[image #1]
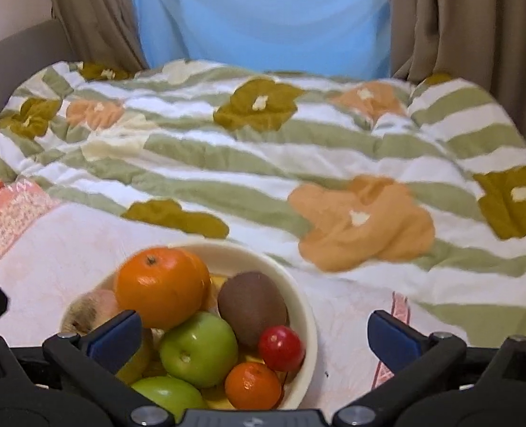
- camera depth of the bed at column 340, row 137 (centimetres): 75.6
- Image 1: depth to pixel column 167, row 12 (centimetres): 141.0
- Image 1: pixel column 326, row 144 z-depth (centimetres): 75.9
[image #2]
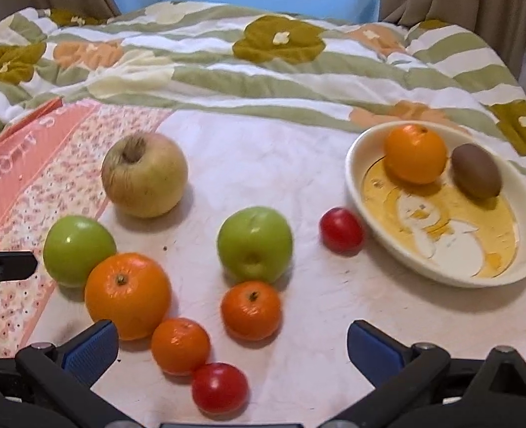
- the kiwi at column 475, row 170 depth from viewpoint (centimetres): 31.0
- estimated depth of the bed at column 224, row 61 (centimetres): 90.8
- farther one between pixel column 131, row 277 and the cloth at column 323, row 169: cloth at column 323, row 169
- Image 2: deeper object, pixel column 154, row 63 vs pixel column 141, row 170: pixel column 154, row 63
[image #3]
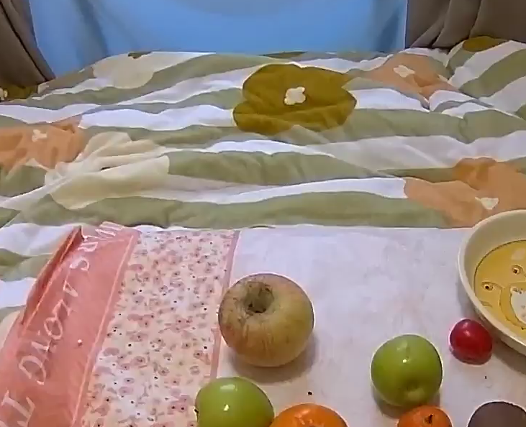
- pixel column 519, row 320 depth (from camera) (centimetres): 42.2
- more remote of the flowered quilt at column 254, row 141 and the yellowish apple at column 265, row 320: flowered quilt
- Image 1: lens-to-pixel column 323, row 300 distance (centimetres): 29.7
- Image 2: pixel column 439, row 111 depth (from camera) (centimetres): 75.4
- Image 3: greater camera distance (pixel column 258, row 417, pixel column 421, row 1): pixel column 421, row 1
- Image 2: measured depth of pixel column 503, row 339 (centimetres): 22.9
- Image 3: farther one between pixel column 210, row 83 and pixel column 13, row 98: pixel column 13, row 98
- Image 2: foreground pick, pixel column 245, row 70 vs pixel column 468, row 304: pixel column 468, row 304
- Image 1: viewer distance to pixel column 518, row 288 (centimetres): 42.8
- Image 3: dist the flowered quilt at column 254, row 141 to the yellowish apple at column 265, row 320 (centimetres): 70.1
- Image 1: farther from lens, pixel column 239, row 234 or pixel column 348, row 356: pixel column 239, row 234
